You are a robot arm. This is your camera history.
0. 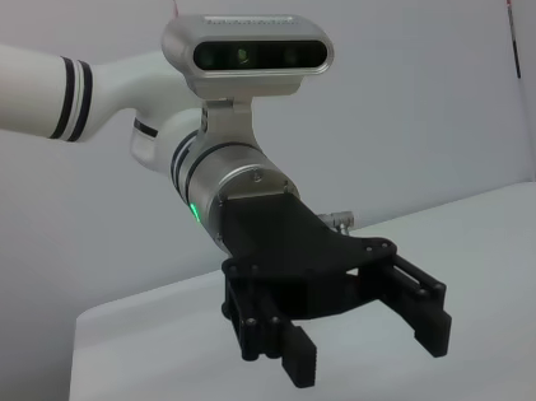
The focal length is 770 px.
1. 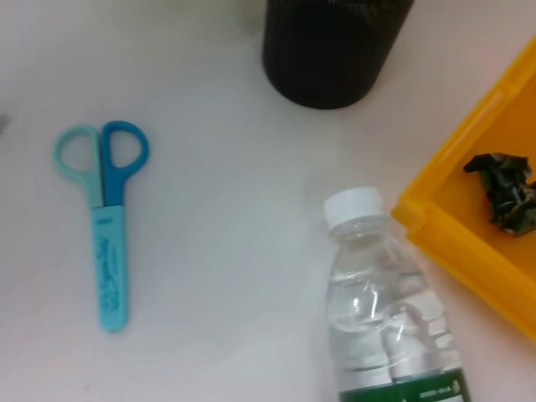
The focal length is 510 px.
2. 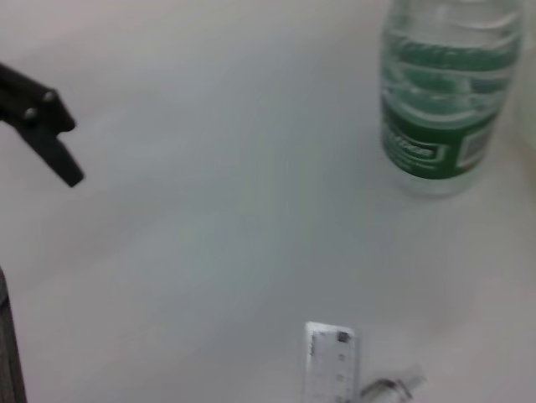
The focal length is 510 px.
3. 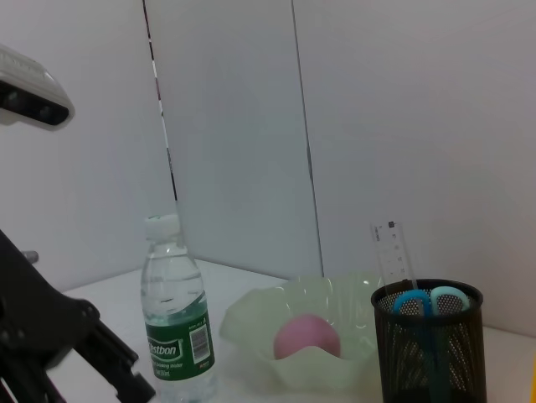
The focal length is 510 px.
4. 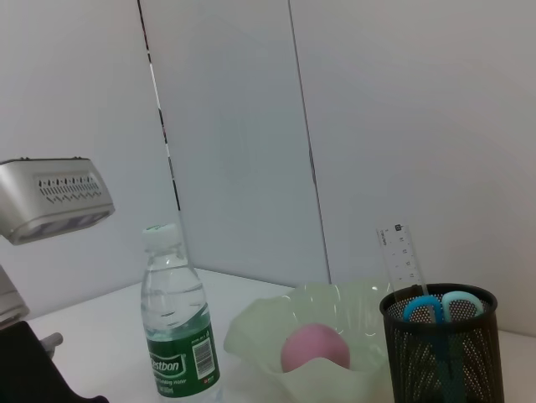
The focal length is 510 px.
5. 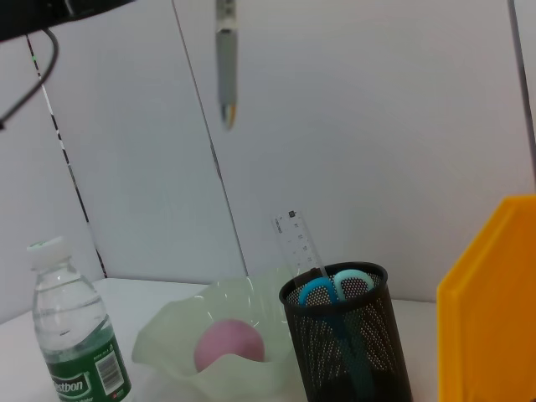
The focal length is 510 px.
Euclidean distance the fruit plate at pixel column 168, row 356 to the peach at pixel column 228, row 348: 77 mm.
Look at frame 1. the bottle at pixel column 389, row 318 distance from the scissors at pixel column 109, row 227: 156 mm.
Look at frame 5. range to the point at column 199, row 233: 781 mm.
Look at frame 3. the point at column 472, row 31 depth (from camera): 510 mm.
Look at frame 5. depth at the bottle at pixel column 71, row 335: 424 mm.
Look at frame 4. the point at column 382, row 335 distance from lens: 572 mm.
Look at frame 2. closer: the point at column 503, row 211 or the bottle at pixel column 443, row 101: The bottle at pixel column 443, row 101.
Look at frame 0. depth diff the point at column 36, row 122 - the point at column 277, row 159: -420 mm.
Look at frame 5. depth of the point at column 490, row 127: 453 mm.
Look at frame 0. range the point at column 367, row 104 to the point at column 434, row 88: 91 mm.
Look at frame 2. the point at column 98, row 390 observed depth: 294 mm.
